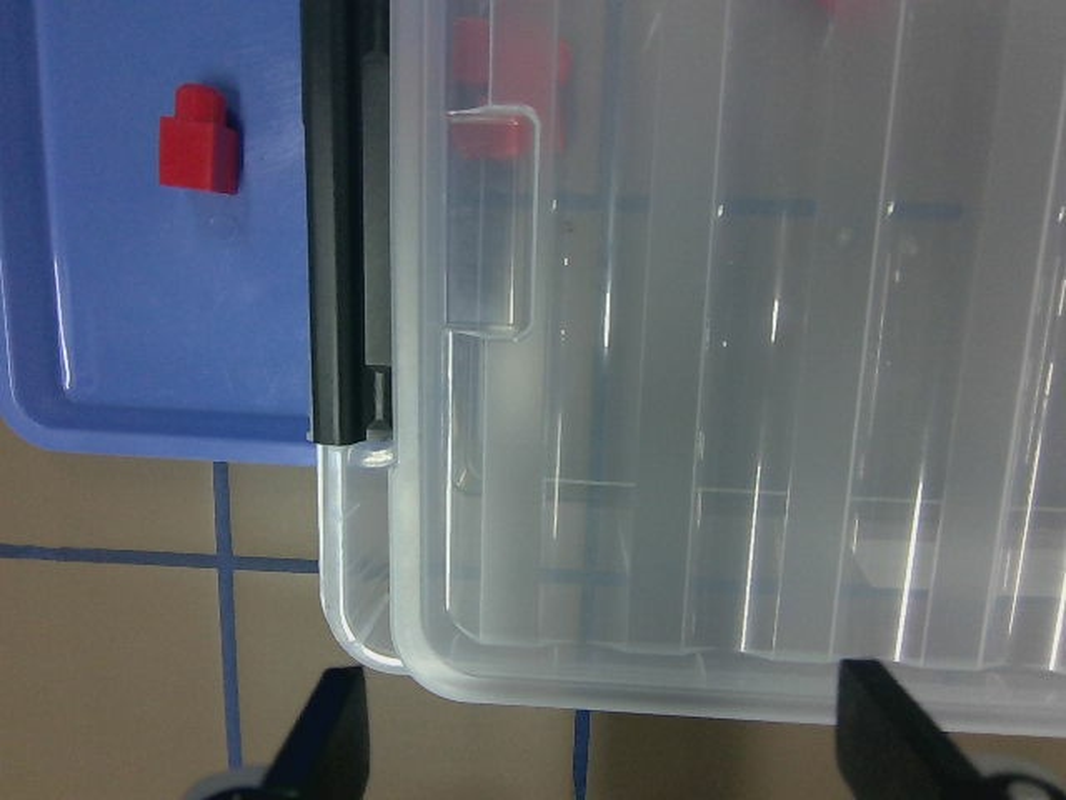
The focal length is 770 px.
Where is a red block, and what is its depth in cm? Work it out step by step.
Pixel: (197, 145)
Endpoints: (197, 188), (201, 85)
Apparent size = √((201 - 197)² + (188 - 85)²) = 103 px
True size ≈ 5.7 cm
Distance = focal length × true size / apparent size = 770 × 5.7 / 103 = 42.6 cm
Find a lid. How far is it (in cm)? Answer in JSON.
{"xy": [154, 340], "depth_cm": 47.7}
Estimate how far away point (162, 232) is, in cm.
46.4
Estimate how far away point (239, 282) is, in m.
0.468
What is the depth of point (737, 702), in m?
0.313
